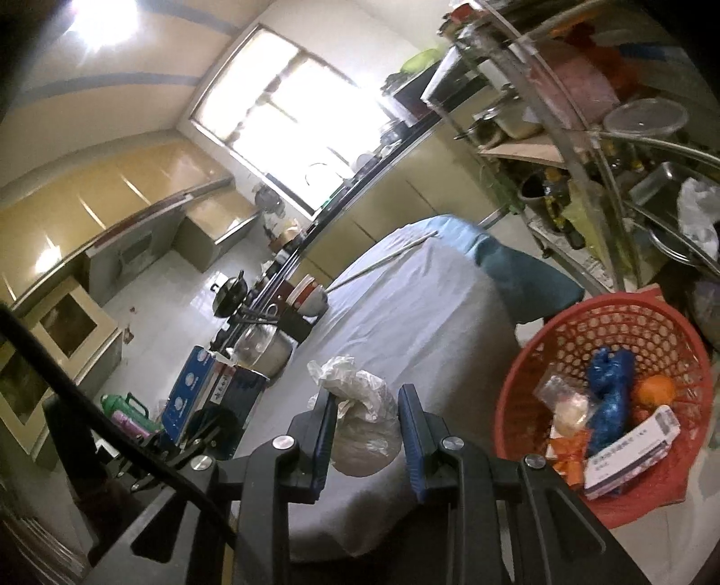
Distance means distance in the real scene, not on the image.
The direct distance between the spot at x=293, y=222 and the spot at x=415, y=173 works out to 4.0 ft.
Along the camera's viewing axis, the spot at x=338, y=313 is 2.4 ft out.
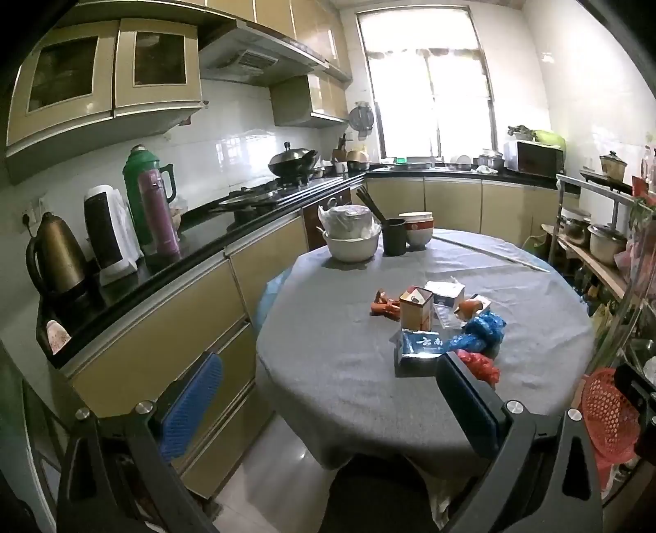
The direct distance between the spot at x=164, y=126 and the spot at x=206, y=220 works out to 1.6 ft.
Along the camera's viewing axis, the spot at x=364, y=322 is 1.7 ft out.
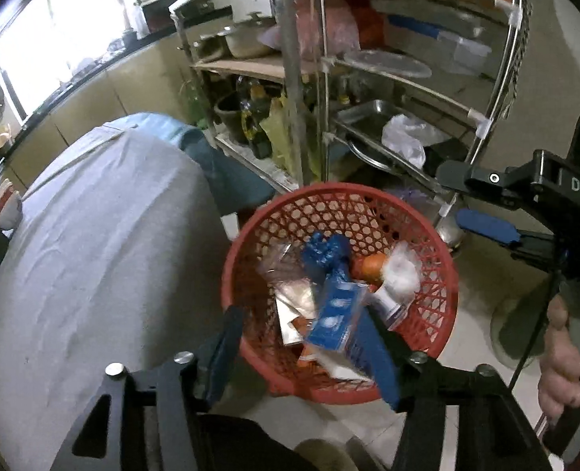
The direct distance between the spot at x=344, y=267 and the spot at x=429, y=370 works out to 0.8 ft.
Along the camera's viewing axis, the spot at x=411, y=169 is 1.3 ft out.
